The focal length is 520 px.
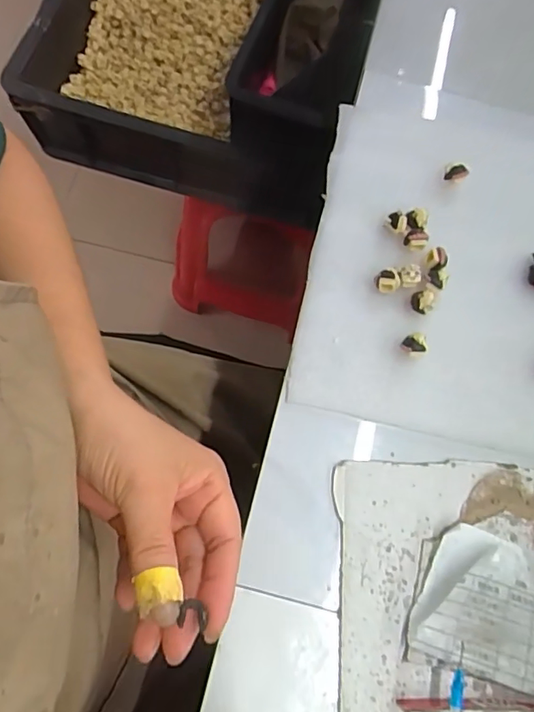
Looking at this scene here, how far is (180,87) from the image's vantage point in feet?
2.504

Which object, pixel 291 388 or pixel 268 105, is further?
pixel 268 105

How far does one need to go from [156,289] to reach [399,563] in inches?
40.32

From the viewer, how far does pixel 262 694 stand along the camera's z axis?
27.6cm

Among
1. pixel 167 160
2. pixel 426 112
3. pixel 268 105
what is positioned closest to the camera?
pixel 426 112

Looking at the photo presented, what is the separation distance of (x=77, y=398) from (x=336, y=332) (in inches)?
6.72

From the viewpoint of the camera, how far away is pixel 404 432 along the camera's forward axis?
0.330m

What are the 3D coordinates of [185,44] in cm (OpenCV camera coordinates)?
(-12.2, -46.8, 78.1)

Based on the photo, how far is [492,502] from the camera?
0.317 m

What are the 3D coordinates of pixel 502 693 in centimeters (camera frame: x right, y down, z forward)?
(13.0, 18.6, 28.4)

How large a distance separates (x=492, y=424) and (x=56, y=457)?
10.46 inches

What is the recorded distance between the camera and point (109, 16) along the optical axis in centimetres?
74.6

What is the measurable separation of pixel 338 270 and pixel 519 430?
0.523 feet

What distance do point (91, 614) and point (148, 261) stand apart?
1007 millimetres

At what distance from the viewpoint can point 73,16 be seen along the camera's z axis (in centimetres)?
73.9

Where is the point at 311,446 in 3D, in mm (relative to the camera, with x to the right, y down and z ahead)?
(28, 56, 320)

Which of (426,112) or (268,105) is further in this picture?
(268,105)

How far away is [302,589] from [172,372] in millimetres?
244

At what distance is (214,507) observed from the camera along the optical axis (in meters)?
0.260

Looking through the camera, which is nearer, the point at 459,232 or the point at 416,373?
the point at 416,373

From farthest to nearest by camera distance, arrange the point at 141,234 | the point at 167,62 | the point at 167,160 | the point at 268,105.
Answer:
the point at 141,234, the point at 167,62, the point at 167,160, the point at 268,105

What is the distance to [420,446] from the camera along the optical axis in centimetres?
32.8

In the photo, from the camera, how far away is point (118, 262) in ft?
4.000
